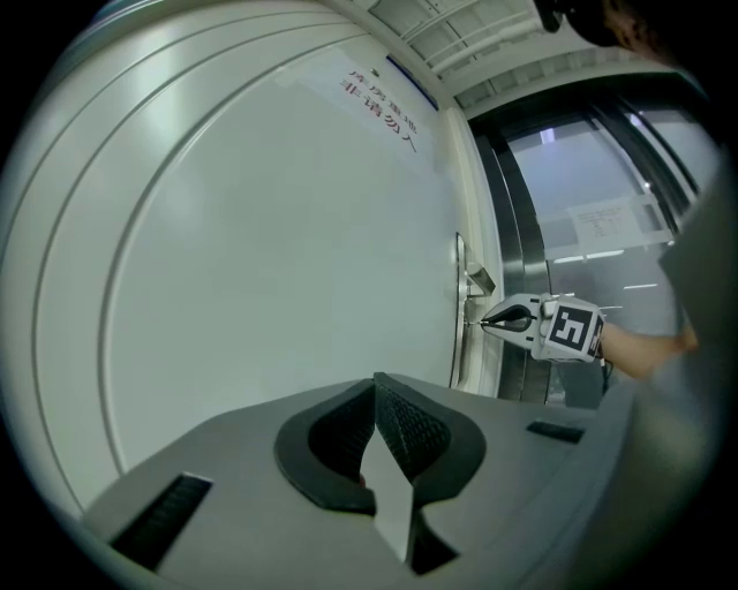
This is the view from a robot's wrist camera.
the point at x=471, y=334–the thin key seen at x=472, y=324 distance: 0.023m
nearest to cam (the thin key seen at x=472, y=324|the point at x=343, y=334): the point at x=343, y=334
the point at x=521, y=328 z distance from camera: 0.239m
the point at x=221, y=274 distance from lens: 0.096m
larger camera distance the point at x=257, y=368 or the point at x=471, y=334: the point at x=471, y=334
camera-to-point at x=415, y=356 distance: 0.227m
